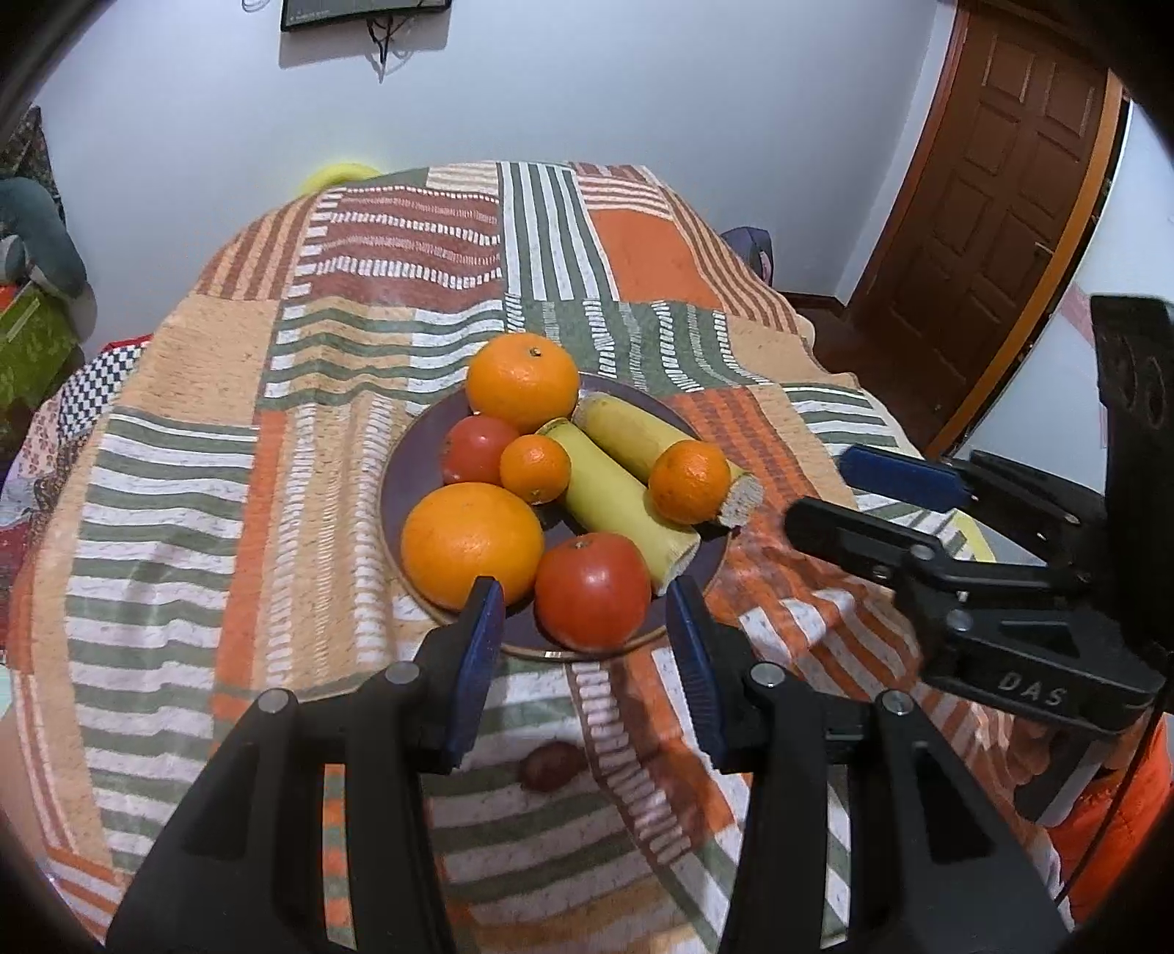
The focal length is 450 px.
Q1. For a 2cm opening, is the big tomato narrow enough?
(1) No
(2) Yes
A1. 1

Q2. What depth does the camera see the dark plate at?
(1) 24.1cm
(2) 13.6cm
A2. 1

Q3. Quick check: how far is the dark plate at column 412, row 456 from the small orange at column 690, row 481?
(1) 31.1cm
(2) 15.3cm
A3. 2

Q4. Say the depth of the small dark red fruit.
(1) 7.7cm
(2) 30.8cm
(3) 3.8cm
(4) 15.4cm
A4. 4

